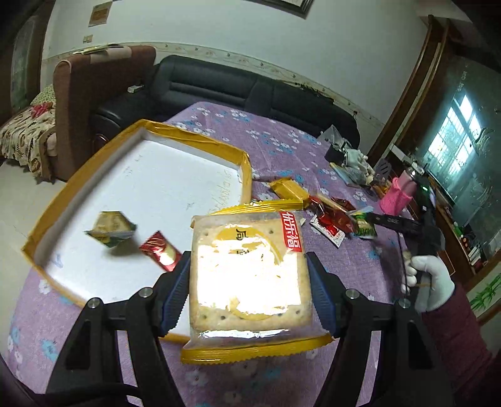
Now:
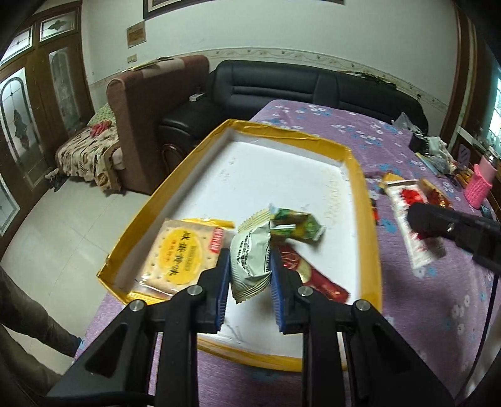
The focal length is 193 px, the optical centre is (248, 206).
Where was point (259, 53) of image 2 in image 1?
[205, 52]
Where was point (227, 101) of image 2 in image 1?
[162, 96]
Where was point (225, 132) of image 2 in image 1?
[138, 131]
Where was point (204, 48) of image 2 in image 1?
[154, 40]
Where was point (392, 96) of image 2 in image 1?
[327, 110]
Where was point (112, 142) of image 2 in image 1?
[49, 126]
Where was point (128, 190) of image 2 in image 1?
[57, 178]
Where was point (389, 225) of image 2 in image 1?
hidden
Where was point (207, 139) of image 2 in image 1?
[118, 137]
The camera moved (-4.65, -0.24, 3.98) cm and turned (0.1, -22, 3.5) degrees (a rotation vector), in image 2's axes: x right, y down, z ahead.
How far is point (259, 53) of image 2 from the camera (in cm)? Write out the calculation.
Same point in image 1: (205, 52)
Lens distortion: too large to triangulate
Depth: about 122.4 cm
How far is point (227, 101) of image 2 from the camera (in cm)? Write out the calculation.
Same point in image 1: (162, 96)
Lens distortion: too large to triangulate
Depth: about 128.9 cm
